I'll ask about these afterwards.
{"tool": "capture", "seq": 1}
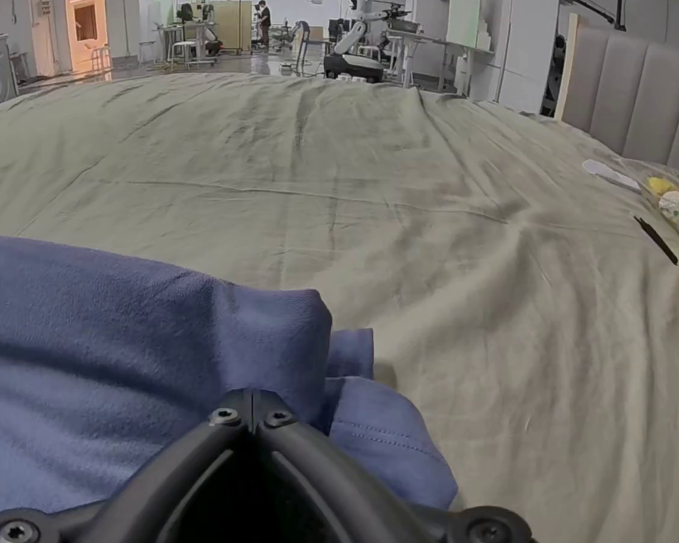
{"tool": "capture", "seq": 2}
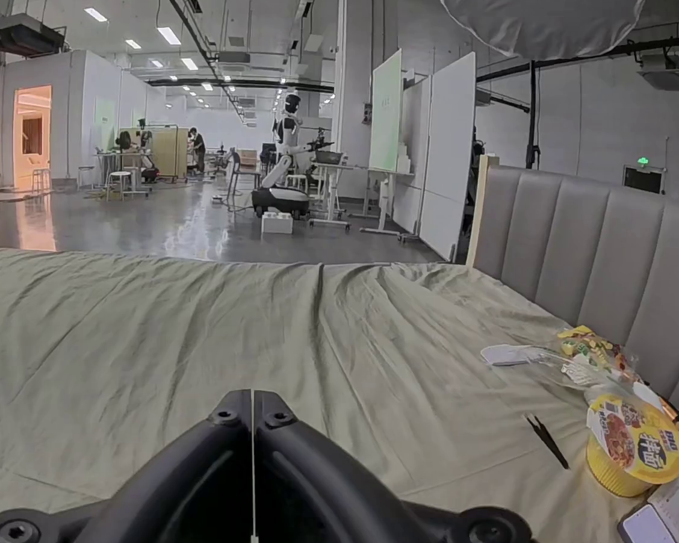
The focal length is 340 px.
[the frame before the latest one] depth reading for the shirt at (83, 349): 10.4 cm
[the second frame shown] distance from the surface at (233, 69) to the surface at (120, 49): 275.2 cm
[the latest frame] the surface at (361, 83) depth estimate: 542.6 cm
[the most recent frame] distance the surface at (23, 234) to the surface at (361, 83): 560.7 cm
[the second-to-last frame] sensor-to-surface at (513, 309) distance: 20.5 cm
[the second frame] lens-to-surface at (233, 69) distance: 650.5 cm
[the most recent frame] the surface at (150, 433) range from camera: 32.4 cm
